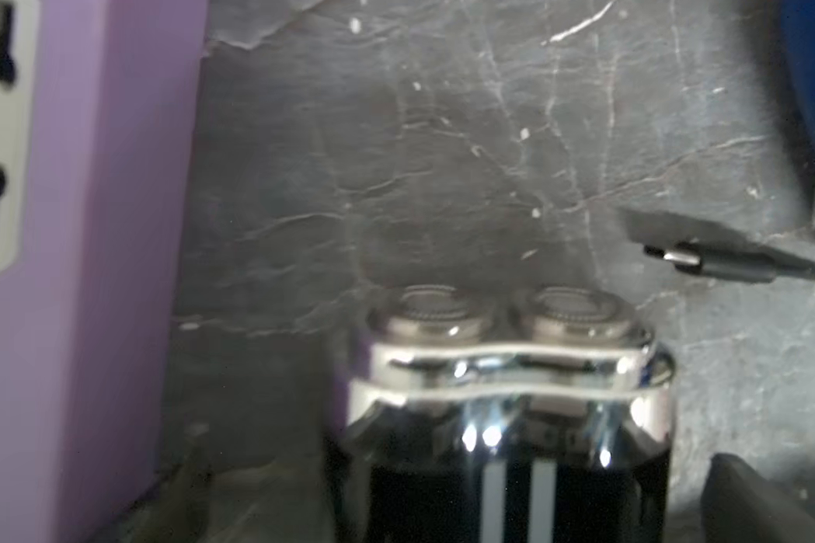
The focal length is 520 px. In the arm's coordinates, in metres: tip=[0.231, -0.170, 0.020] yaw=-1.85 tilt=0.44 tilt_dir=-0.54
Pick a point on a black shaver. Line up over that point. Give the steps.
Black shaver: at (494, 506)
Where the gripper would land: (455, 494)
Gap right in the picture ≈ 0.002 m
Gap up in the picture ≈ 0.013 m (measured in the arm's xy plane; from this camera angle, the point appears below the landing spot)
Picture right, in the arm's axes = (cos(yaw), sin(yaw)) = (cos(-1.85), sin(-1.85)) = (-0.276, -0.961)
Picture up, in the arm's axes = (-sin(yaw), cos(yaw)) = (0.961, -0.276)
Move = gap right × picture right + gap up × picture up = 0.002 × (-0.276, -0.961) + 0.013 × (0.961, -0.276) = (0.012, -0.006) m
Target = tip + move = (0.231, -0.170) + (0.012, -0.006) = (0.243, -0.176) m
Length of the move = √(0.012² + (-0.006)²) = 0.013 m
Lined up before the move (within 0.02 m)? 0.013 < 0.02, so yes
